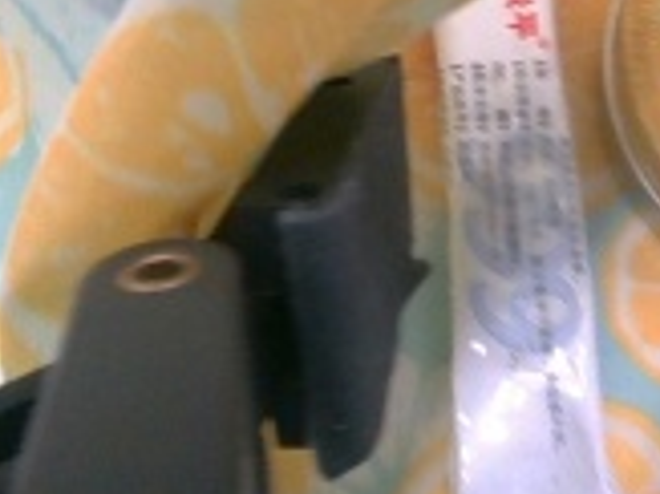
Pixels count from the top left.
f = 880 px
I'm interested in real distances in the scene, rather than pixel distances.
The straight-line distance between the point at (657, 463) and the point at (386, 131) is 71 millimetres.
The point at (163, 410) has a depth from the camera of 64 millimetres.
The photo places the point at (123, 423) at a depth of 64 millimetres.
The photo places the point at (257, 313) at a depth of 82 millimetres.
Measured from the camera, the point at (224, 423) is 63 millimetres away.
